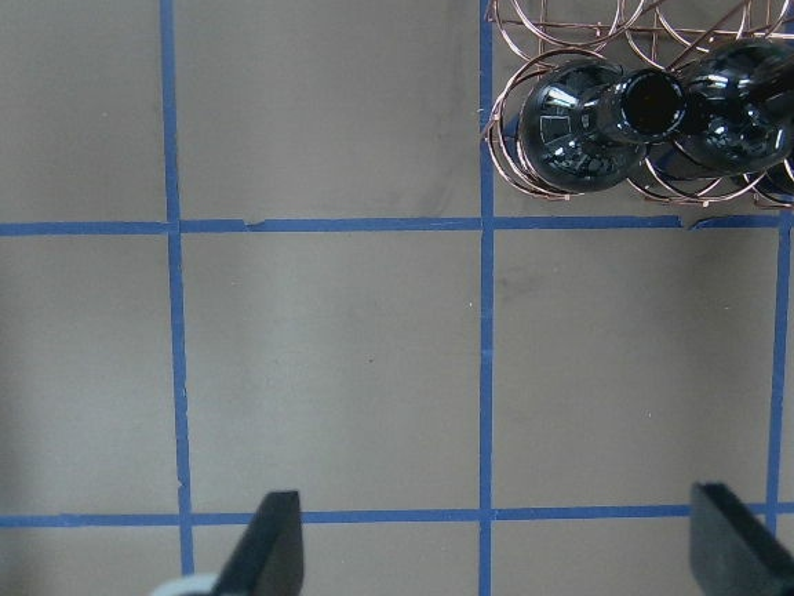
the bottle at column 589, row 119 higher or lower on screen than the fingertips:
Higher.
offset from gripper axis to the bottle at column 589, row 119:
Right: 6 cm, up: 11 cm.
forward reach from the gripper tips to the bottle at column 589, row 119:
15 cm.
